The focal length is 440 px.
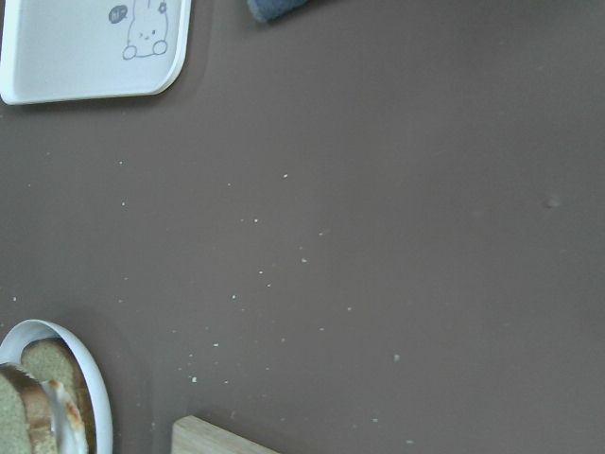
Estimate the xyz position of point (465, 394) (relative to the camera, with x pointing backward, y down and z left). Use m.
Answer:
(-0.231, 0.089, -0.085)

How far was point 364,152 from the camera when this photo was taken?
267mm

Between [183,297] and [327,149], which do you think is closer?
[327,149]

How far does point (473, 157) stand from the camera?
23.3cm

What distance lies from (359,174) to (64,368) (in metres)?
0.328

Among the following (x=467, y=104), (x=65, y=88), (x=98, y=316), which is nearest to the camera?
(x=467, y=104)

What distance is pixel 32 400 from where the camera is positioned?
0.357 meters

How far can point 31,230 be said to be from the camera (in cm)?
48.1

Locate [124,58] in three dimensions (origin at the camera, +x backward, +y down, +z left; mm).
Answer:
(-402, -154, 165)

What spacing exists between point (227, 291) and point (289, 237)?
0.226 feet

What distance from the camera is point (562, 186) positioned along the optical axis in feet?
0.688

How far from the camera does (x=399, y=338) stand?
0.251m

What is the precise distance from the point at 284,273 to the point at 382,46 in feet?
0.514

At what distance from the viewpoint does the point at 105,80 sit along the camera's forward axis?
0.414 m

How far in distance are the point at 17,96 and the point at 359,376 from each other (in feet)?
1.622

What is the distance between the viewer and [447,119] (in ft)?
0.789

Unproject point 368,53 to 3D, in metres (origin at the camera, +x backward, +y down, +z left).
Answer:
(-0.268, -0.105, -0.039)

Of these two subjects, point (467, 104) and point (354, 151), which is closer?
point (467, 104)

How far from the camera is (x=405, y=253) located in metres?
0.251

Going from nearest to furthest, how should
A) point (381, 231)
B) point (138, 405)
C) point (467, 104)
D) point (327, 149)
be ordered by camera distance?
point (467, 104)
point (381, 231)
point (327, 149)
point (138, 405)

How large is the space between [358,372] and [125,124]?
29.8cm

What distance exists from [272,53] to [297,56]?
0.022 m

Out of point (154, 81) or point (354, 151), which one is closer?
point (354, 151)
